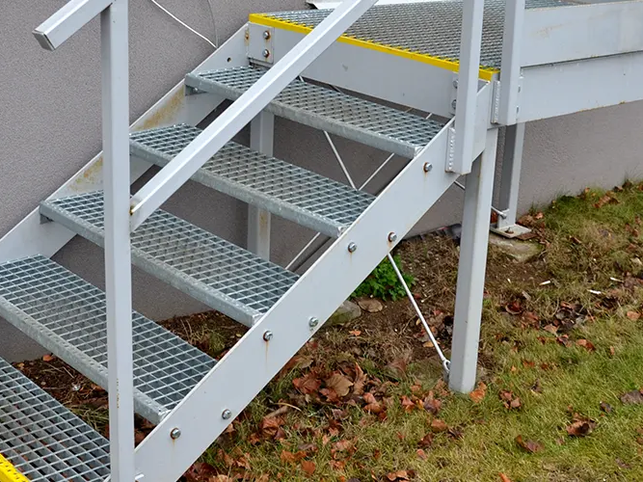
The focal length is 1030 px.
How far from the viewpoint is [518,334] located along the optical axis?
13.8 feet

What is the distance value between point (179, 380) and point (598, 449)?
1.41 meters

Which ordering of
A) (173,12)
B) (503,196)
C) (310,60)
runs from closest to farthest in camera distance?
1. (310,60)
2. (173,12)
3. (503,196)

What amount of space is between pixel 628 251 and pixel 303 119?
2.30 meters

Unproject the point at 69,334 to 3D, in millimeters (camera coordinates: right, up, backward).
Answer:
(-788, -291, -3217)

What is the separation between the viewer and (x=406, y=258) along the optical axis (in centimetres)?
499

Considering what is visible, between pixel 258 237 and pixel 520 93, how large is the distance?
1485 mm

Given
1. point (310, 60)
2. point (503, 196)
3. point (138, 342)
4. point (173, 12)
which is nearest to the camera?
point (310, 60)

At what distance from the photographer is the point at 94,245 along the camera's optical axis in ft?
13.2

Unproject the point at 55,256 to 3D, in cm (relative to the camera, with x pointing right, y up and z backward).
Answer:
(-102, -6, -393)

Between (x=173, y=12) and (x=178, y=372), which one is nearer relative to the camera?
(x=178, y=372)

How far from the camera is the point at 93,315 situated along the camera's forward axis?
3.36 metres

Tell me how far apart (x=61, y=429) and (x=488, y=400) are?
149cm

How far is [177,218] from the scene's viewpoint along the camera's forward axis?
12.2 feet

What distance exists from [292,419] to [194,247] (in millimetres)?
670

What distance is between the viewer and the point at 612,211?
572cm

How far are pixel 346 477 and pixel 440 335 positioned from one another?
123 centimetres

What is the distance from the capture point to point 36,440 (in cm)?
300

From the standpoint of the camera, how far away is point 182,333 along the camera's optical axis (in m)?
4.19

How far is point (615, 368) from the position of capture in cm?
395

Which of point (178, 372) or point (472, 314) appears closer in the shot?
point (178, 372)

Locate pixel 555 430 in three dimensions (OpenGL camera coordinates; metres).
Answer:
(0.80, -0.65, -3.49)
